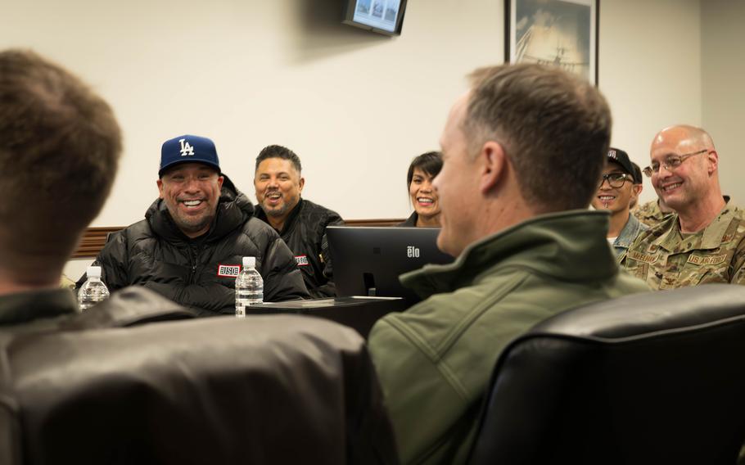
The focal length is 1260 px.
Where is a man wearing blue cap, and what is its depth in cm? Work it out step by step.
Pixel: (198, 237)
Edges: (146, 212), (308, 295)
Span in the image = √((308 - 146)² + (295 - 212)²) = 182 px
Physical span ≈ 53.2 cm
Distance from the camera = focal length × physical span / span in the image = 1260 × 53.2 / 182 = 368.3 cm
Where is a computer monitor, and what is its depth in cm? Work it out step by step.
Pixel: (380, 259)
Edges: (332, 262), (452, 257)
Span in the image = √((452 - 332)² + (262 - 257)²) = 120 px
Physical span ≈ 27.7 cm
Distance from the camera = focal length × physical span / span in the image = 1260 × 27.7 / 120 = 290.9 cm
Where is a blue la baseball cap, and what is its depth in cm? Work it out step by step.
Pixel: (187, 152)
Edges: (160, 154), (216, 150)
Span in the image = √((216 - 160)² + (154 - 150)²) = 56 px
Physical span ≈ 16.4 cm
Distance from the camera = focal length × physical span / span in the image = 1260 × 16.4 / 56 = 369.0 cm
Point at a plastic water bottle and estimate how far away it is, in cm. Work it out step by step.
Pixel: (248, 286)
Edges: (244, 316), (252, 257)
Span in the image = √((252 - 244)² + (316 - 257)²) = 60 px
Physical span ≈ 16.7 cm
Distance from the camera = focal length × physical span / span in the image = 1260 × 16.7 / 60 = 350.7 cm
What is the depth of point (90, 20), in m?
4.605
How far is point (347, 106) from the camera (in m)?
5.428
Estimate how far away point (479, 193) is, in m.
2.259
